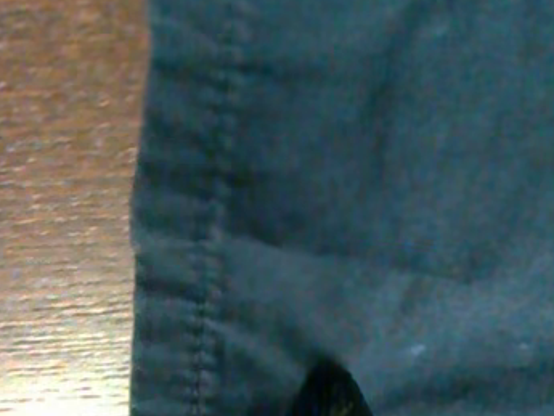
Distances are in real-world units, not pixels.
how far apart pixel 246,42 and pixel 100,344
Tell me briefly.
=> ~2.5 inches
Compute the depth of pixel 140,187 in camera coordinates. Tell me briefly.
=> Roughly 3.8 inches.
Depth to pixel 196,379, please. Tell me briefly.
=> 4.0 inches from the camera.
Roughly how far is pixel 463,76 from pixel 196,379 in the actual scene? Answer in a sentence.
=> They're about 3.0 inches apart.
